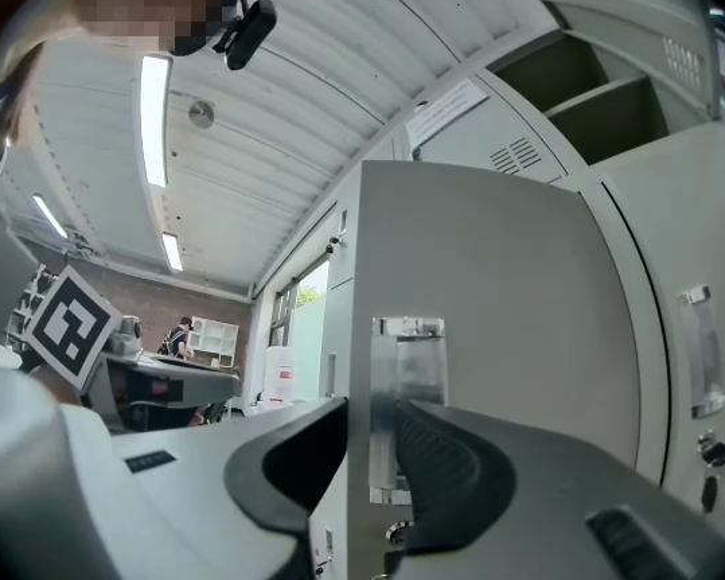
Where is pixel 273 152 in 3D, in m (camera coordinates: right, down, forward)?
(-0.826, -1.274, 1.611)

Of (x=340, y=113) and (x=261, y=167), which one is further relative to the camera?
(x=261, y=167)

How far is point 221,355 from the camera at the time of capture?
12.399 ft

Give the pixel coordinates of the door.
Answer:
(491,257)

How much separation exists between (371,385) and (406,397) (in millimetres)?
21

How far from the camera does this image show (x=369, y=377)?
0.365 feet

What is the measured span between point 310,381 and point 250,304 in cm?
304.1

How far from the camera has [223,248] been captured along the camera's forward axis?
10.072 ft

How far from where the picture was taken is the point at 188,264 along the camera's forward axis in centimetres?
349.8

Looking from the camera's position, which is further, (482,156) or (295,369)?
(295,369)

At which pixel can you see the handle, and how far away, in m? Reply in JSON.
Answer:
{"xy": [406, 362], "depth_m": 0.108}

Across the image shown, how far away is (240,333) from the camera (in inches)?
163.37

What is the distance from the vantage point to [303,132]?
1450mm

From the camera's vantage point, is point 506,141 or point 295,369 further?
point 295,369

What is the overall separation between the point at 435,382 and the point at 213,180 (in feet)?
8.901

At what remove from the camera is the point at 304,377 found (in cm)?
241.1

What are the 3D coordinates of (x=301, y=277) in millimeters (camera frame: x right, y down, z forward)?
(-1026, -209, 3368)

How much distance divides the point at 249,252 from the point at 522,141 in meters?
3.762

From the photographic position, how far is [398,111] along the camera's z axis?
126.1cm
